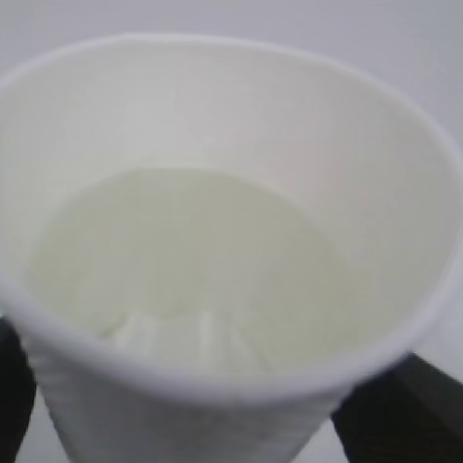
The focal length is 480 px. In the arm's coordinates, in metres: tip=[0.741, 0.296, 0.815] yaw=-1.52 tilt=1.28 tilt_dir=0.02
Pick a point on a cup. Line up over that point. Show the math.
Cup: pixel (280, 117)
Spot straight below the gripper: (161, 447)
Offset right in the image ≈ 0.019 m
Offset up in the image ≈ 0.032 m
Image right, in the arm's axes = (cos(yaw), sin(yaw)) = (cos(-1.52), sin(-1.52)) = (0.051, -0.999)
Image up, in the arm's axes = (-sin(yaw), cos(yaw)) = (0.999, 0.051)
Move = offset right × image right + offset up × image up = 0.019 × (0.051, -0.999) + 0.032 × (0.999, 0.051) = (0.033, -0.017) m
Target = tip + move = (0.741, 0.296) + (0.033, -0.017) = (0.774, 0.279) m
Distance to move = √(0.033² + (-0.017)²) = 0.037 m
Lined up to begin with (within 0.02 m)? 0.037 ≥ 0.02, so no
